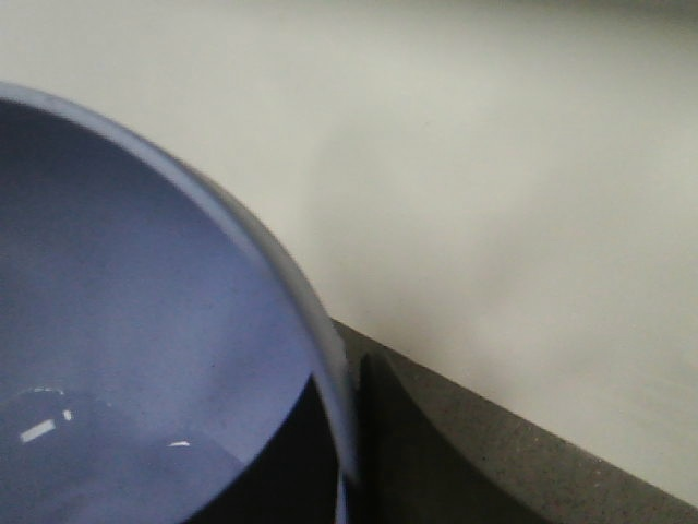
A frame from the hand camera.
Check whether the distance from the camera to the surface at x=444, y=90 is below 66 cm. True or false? True
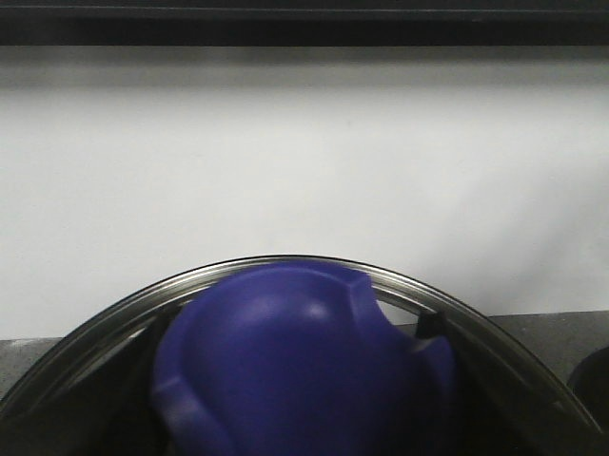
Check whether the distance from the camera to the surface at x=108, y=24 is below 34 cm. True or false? True
